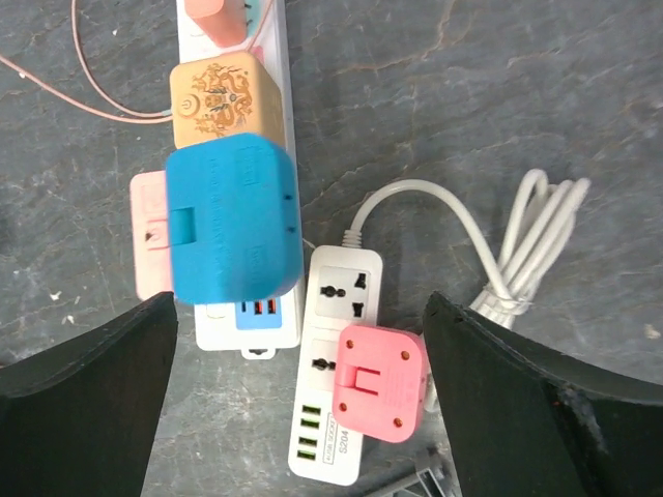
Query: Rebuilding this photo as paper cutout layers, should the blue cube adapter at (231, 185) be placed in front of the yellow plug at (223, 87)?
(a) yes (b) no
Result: a
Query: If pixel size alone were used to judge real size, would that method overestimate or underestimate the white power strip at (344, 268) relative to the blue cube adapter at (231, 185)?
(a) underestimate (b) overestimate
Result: a
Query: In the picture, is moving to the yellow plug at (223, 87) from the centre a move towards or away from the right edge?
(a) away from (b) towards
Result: a
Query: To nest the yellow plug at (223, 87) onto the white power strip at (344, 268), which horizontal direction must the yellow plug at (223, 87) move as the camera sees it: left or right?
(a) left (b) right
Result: b
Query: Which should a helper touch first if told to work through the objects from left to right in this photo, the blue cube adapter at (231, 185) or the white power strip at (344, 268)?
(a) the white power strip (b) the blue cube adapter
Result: b
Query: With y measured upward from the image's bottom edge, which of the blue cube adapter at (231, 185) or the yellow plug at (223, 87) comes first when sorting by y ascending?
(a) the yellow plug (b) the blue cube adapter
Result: b
